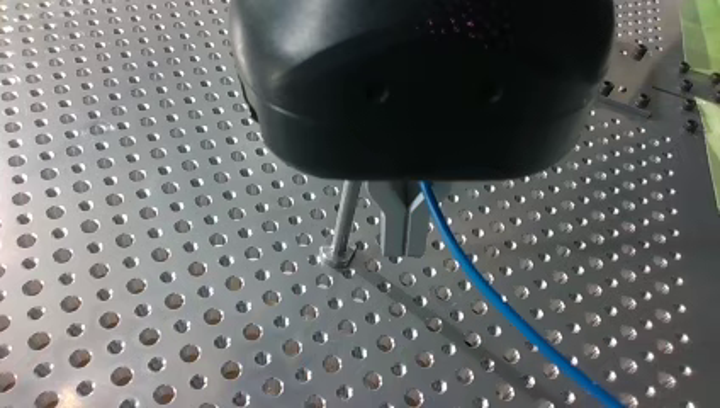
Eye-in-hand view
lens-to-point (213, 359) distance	23.2 cm
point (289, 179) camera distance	30.7 cm
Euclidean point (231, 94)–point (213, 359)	18.9 cm
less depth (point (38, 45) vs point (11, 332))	point (11, 332)
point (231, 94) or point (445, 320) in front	point (445, 320)
